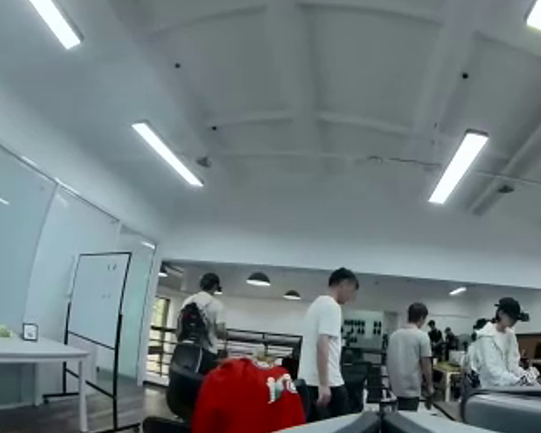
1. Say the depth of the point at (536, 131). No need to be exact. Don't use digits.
seven feet
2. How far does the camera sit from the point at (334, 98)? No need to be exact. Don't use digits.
eleven feet
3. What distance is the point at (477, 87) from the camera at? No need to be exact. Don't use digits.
seven feet
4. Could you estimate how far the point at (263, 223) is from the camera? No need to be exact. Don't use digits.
sixteen feet
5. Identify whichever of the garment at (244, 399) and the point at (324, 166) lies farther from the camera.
the point at (324, 166)
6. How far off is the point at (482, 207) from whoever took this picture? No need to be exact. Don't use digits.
twelve feet
